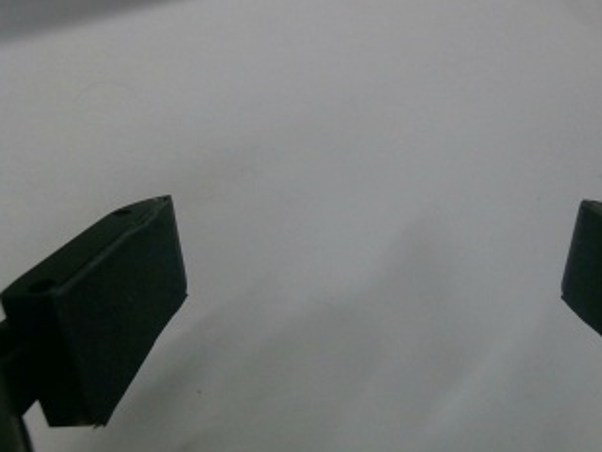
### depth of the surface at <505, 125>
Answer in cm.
18.7 centimeters

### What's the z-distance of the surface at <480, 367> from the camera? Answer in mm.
126 millimeters

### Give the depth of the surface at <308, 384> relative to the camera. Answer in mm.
119 millimeters

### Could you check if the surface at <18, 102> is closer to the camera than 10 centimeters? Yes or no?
no

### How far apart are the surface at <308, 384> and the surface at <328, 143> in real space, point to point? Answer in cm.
9.2 centimeters

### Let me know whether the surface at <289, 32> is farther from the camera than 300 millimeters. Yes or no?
no

